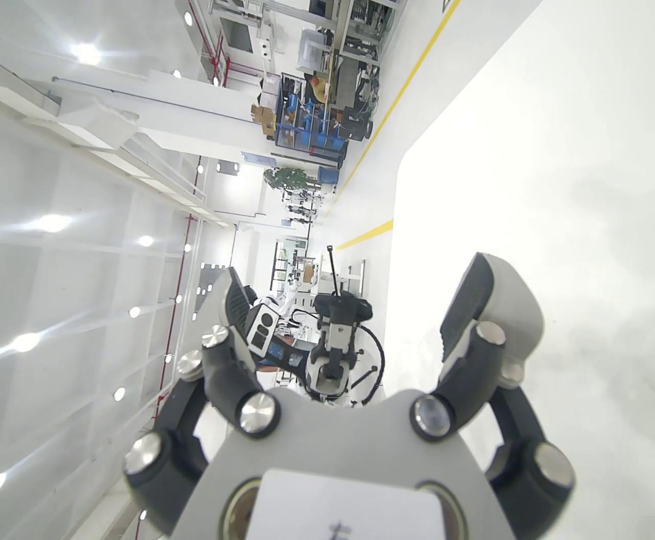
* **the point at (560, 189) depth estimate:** 0.22 meters.
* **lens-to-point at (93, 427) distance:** 4.04 meters.
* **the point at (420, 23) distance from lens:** 2.21 meters.
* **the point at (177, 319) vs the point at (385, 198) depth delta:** 3.54 meters.
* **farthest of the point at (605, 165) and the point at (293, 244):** The point at (293, 244).
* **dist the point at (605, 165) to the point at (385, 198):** 2.44 meters.
